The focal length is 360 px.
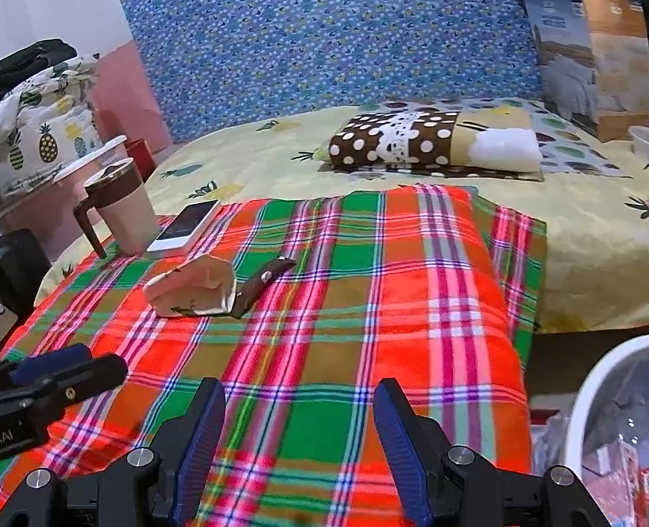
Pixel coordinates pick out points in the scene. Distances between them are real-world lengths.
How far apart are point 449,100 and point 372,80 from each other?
205mm

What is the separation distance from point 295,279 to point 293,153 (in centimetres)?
50.7

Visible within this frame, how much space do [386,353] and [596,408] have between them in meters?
0.141

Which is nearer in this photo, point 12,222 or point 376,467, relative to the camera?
point 376,467

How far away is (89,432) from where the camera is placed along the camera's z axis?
170mm

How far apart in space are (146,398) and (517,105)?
0.971 metres

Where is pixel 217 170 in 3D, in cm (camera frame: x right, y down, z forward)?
(-21.8, -19.8, 71.7)

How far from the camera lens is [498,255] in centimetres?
31.7

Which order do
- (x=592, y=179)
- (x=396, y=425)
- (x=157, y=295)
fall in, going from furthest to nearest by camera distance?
(x=592, y=179), (x=157, y=295), (x=396, y=425)

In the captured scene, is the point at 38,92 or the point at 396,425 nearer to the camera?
the point at 396,425

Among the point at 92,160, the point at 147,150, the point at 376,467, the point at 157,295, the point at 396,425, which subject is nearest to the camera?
the point at 396,425

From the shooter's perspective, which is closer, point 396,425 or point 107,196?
point 396,425

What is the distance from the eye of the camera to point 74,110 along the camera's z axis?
0.638 meters

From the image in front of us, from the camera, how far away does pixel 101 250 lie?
1.074 ft

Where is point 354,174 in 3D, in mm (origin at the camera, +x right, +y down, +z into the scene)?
(48, -140, 552)

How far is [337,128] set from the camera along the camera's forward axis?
773mm

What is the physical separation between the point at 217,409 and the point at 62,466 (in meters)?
0.159

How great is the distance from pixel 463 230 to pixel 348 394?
0.167 meters

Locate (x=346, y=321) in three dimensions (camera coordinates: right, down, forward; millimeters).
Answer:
(13, 33, 204)

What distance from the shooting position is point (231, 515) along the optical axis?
4.72 inches

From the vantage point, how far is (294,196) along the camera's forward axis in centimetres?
52.7

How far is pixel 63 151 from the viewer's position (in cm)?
61.5

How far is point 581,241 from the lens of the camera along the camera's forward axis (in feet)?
1.096
